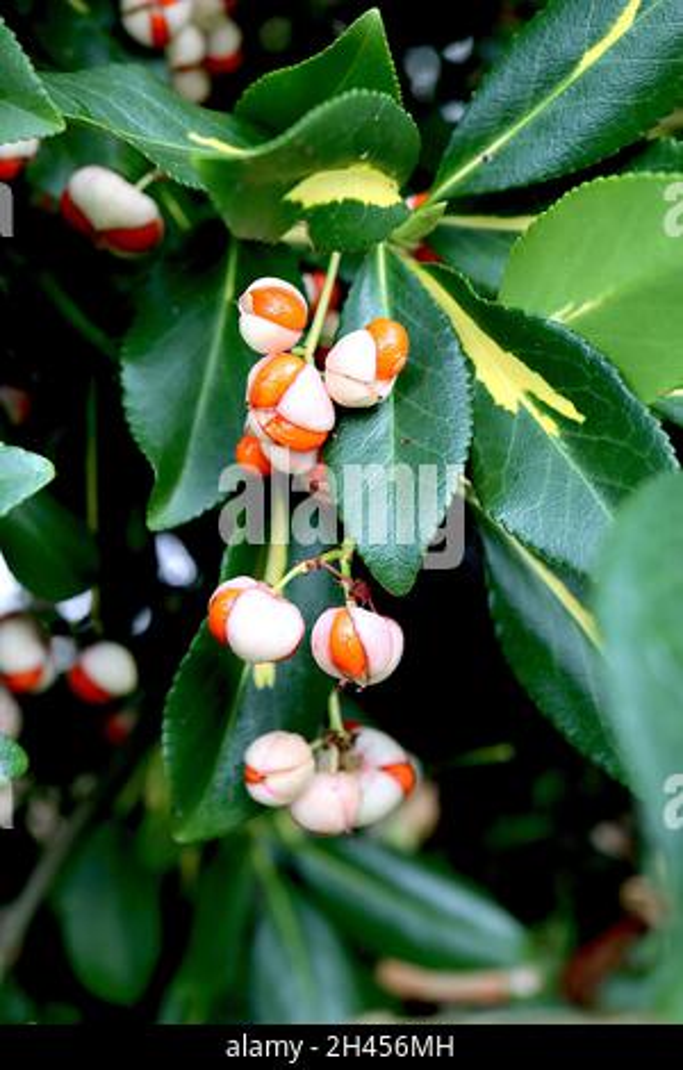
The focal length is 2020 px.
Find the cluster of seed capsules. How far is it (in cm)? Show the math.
Pixel: (276, 620)
Edge pixels: (308, 278), (326, 834)
Apparent span = sqrt((326 - 308)**2 + (834 - 278)**2) = 556 px
Physical span ~ 5.6 cm
Depth = focal length * physical span / apparent span = 2020 * 5.6 / 556 = 20.3 cm
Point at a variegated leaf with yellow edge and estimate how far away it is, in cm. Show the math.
Pixel: (547, 424)
Edge pixels: (442, 267), (604, 531)
Apparent span = sqrt((604 - 442)**2 + (531 - 267)**2) = 310 px
Physical span ~ 3.1 cm
Depth = focal length * physical span / apparent span = 2020 * 3.1 / 310 = 20.2 cm
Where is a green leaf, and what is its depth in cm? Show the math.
Pixel: (404, 429)
Edge pixels: (395, 593), (404, 265)
Apparent span = sqrt((404 - 395)**2 + (593 - 265)**2) = 328 px
Physical span ~ 3.3 cm
Depth = focal length * physical span / apparent span = 2020 * 3.3 / 328 = 20.3 cm
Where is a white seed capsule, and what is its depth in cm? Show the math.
Pixel: (112, 210)
Edge pixels: (69, 183), (160, 240)
Apparent span = sqrt((160 - 69)**2 + (240 - 183)**2) = 107 px
Physical span ~ 1.2 cm
Depth = focal length * physical span / apparent span = 2020 * 1.2 / 107 = 22.7 cm
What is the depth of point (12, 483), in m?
0.196
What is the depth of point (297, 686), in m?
0.223
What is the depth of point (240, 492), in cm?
22.3
